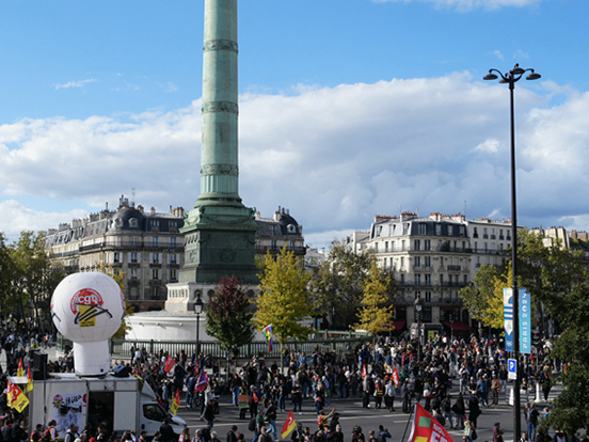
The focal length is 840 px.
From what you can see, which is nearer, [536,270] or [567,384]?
[567,384]

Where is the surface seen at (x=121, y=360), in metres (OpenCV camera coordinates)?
(-8.59, 6.89, 41.91)

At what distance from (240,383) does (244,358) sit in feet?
42.0

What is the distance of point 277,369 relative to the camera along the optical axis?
3340 centimetres

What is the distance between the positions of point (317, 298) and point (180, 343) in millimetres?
33818

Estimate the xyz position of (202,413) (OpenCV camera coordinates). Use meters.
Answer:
(-3.11, 6.49, 28.59)

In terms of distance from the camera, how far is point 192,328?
168 ft

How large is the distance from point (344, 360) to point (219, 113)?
26.4 m

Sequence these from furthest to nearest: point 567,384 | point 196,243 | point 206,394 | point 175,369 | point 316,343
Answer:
point 196,243 > point 316,343 > point 175,369 > point 206,394 > point 567,384

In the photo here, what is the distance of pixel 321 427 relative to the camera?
66.4ft

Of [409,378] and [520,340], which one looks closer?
[520,340]

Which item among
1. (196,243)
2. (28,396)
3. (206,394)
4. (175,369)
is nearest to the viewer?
(28,396)

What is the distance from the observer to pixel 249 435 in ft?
83.9

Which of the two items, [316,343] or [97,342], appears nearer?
[97,342]

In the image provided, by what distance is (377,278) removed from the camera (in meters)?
77.0

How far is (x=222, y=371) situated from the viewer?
3949 centimetres

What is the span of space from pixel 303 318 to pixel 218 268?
9453 mm

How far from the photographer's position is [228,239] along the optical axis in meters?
59.6

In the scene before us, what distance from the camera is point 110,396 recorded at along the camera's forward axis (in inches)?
863

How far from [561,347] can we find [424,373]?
19.4 metres

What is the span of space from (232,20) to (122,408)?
43.9m

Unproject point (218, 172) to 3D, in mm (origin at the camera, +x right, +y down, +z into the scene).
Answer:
(-5522, -3527, 60751)

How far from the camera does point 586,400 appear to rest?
15.0 m
